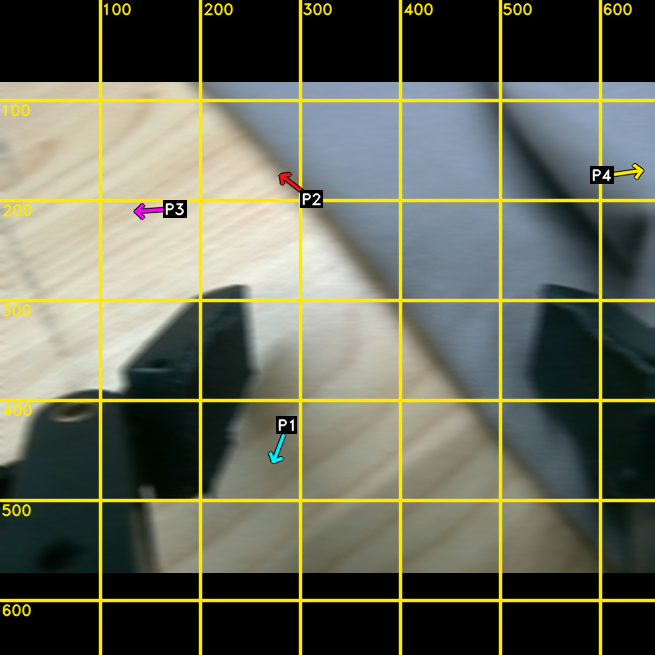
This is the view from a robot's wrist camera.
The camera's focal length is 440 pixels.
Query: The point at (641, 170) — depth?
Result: approx. 4.1 in
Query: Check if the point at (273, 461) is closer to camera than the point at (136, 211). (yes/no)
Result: yes
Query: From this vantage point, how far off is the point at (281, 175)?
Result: approx. 5.1 in
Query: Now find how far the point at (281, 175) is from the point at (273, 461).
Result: approx. 3.1 in
